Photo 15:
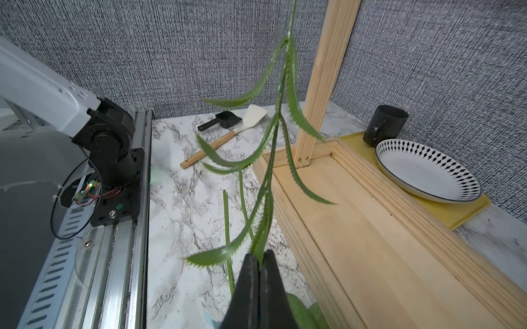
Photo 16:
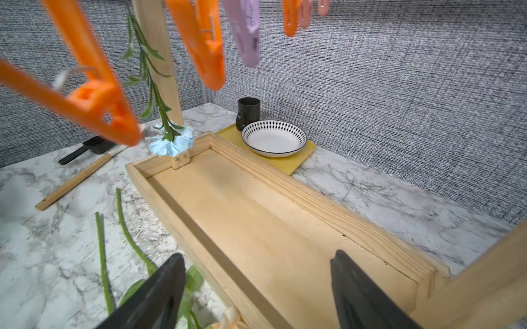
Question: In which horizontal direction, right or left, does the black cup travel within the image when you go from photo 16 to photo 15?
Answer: Right.

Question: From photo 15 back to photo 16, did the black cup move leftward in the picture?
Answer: Yes.

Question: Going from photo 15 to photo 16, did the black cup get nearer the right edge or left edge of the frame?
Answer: Left edge.

